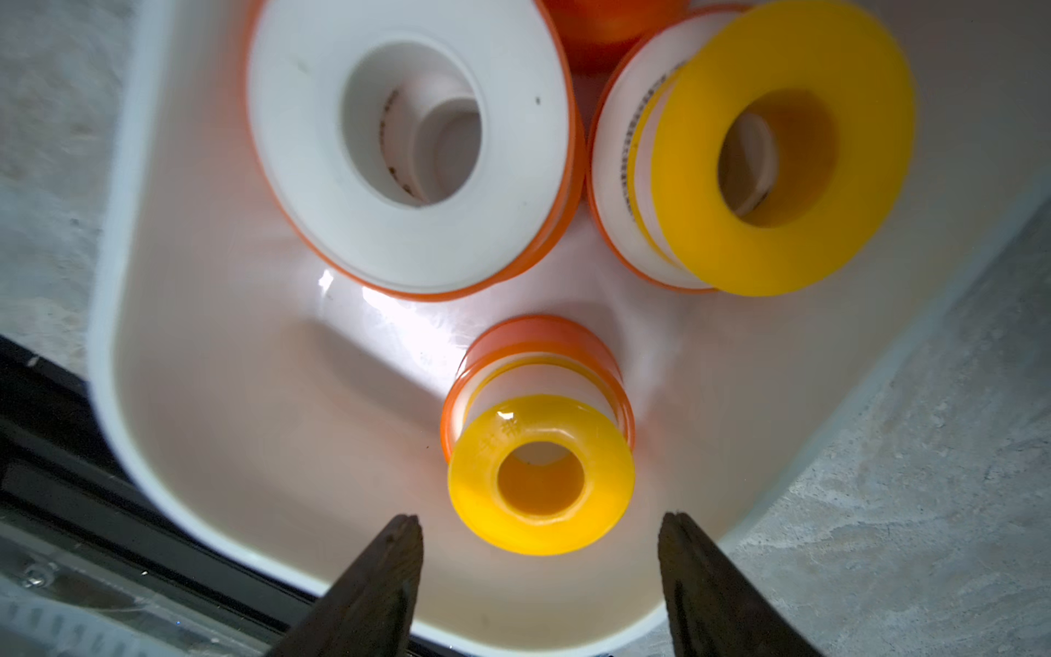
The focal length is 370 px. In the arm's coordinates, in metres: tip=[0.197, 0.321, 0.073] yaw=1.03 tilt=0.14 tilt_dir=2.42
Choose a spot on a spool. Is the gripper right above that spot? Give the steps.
Spool: at (739, 231)
Spot straight below the gripper: (533, 485)
Gap right in the picture ~ 0.048 m
Gap up in the picture ~ 0.070 m
Picture right, in the arm's axes = (cos(yaw), sin(yaw)) = (cos(1.03), sin(1.03)) = (0.515, 0.857)
Picture up, in the arm's axes = (-sin(yaw), cos(yaw)) = (-0.857, 0.515)
Move = gap right * picture right + gap up * picture up = 0.048 * (0.515, 0.857) + 0.070 * (-0.857, 0.515) = (-0.035, 0.077) m
Target = tip + move = (0.197, 0.321) + (-0.035, 0.077) = (0.162, 0.398) m
Length of the move = sqrt((-0.035)**2 + 0.077**2) = 0.085 m
Lined up (within 0.02 m)? 0.085 >= 0.02, so no
